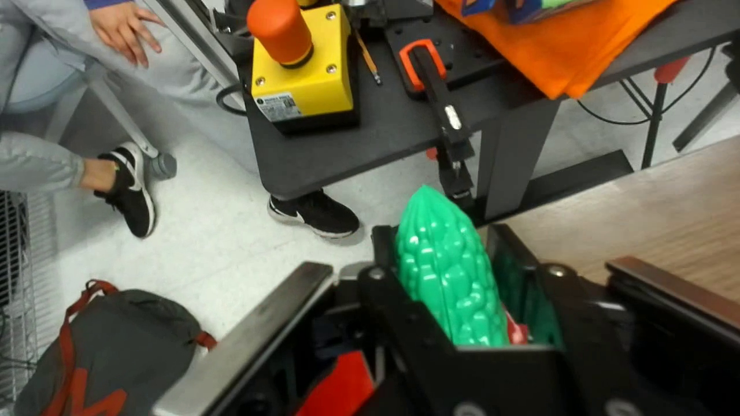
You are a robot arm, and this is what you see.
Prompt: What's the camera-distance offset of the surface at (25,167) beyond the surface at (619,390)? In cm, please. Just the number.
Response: 84.3

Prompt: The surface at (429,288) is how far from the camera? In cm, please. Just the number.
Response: 14.4

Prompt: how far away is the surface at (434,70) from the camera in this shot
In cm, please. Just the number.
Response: 32.4

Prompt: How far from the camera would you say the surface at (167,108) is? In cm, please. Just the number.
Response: 130.3

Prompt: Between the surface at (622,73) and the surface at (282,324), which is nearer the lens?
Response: surface at (282,324)

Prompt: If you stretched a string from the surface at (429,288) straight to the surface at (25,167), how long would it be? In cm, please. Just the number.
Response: 109.2

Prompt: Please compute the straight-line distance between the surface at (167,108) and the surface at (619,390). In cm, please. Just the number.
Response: 144.2

